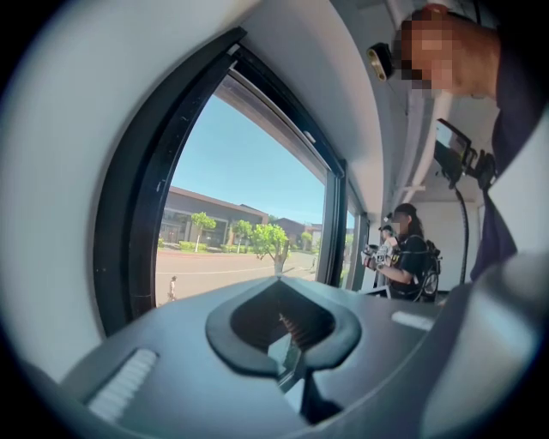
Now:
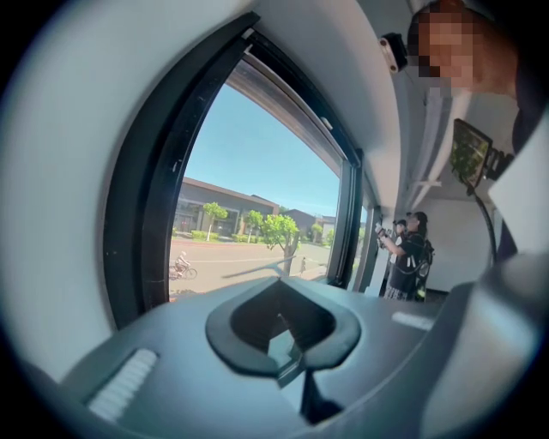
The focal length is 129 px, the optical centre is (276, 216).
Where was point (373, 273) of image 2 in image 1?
[363, 278]
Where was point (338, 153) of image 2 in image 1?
[322, 164]
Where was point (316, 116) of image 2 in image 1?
[300, 130]
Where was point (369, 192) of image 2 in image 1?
[354, 200]
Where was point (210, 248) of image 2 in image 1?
[198, 259]
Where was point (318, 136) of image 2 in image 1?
[303, 148]
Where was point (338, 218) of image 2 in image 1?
[324, 225]
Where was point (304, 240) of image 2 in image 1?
[294, 248]
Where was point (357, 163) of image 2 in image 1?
[341, 173]
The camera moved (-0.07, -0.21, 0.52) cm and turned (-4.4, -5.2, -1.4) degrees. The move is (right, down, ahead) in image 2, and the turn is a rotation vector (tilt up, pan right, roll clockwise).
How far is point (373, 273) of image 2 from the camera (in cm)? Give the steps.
Match in image 1: (363, 278)
Lens distortion: too large to triangulate
Depth ≈ 217.3 cm
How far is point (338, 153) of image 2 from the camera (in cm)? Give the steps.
Match in image 1: (322, 164)
Lens distortion: too large to triangulate
Depth ≈ 68.0 cm
